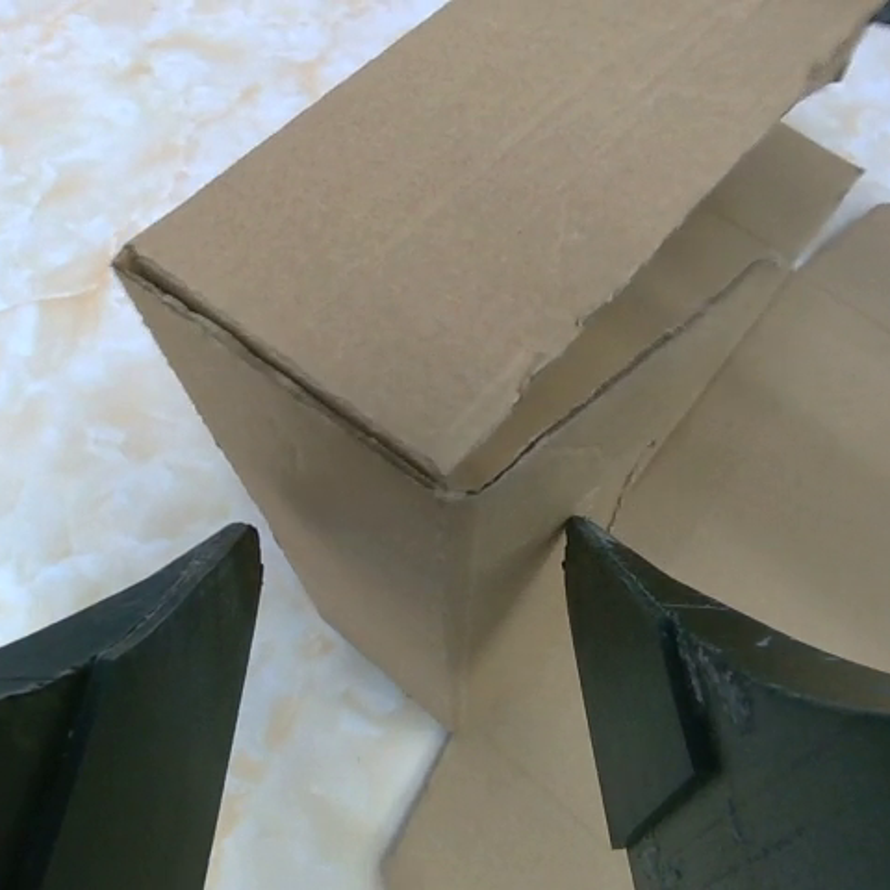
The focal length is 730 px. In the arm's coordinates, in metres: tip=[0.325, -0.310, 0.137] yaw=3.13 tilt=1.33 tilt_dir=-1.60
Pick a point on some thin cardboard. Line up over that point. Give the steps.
Thin cardboard: pixel (813, 495)
Going straight down, the gripper lands at: (409, 539)
Offset right in the image ≈ 0.166 m
Offset up in the image ≈ 0.060 m
Image right, in the arm's axes = (cos(yaw), sin(yaw)) = (cos(3.13), sin(3.13)) = (-1.000, 0.012)
Image up, in the arm's axes = (-sin(yaw), cos(yaw)) = (-0.012, -1.000)
Move = offset right · image right + offset up · image up = 0.166 · (-1.000, 0.012) + 0.060 · (-0.012, -1.000) = (-0.167, -0.058) m
Goal = tip + move = (0.325, -0.310) + (-0.167, -0.058) = (0.158, -0.368) m
Length of the move = √((-0.167)² + (-0.058)²) = 0.177 m
Lined up before moving (within 0.02 m)? 0.177 ≥ 0.02, so no
